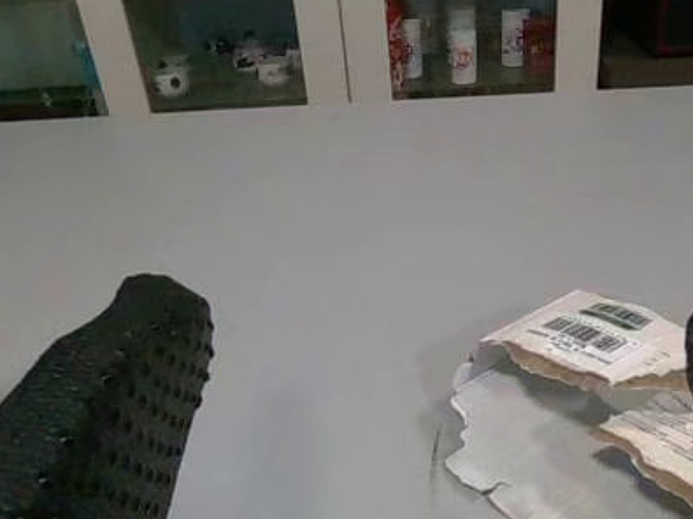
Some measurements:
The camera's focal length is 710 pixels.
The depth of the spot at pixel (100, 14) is 100.1 centimeters.
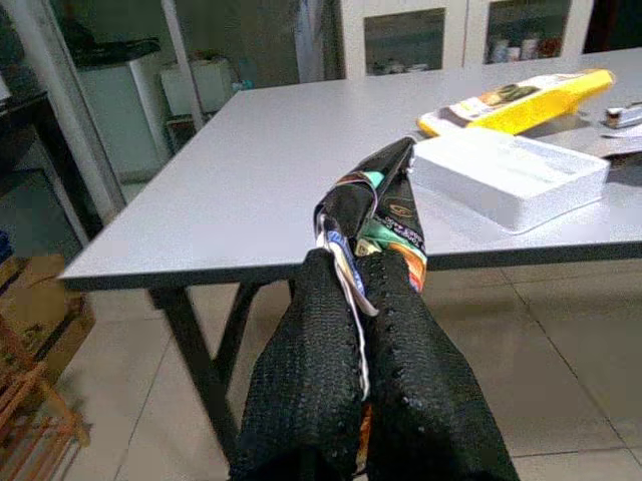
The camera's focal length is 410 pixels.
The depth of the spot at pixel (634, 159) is 37.7 centimeters.
